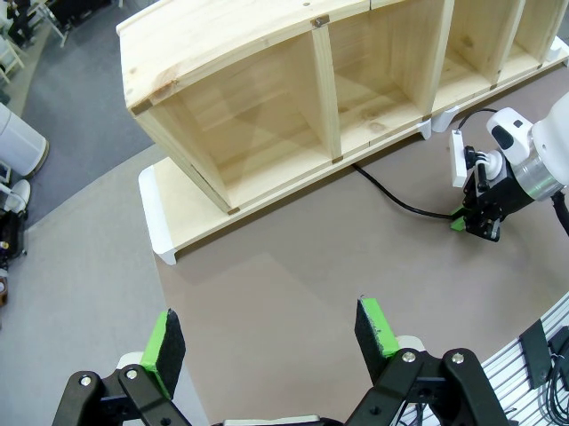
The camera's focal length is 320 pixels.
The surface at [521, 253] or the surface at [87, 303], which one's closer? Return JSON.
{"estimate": "surface at [521, 253]"}

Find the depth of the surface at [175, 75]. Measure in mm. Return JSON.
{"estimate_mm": 277}

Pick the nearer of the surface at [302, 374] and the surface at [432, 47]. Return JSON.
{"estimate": "surface at [432, 47]"}

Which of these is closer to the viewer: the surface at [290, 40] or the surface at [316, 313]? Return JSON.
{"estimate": "surface at [290, 40]"}

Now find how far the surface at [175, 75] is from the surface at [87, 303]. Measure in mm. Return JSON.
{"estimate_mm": 1441}

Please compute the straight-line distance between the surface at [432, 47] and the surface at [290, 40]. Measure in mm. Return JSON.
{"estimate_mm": 201}

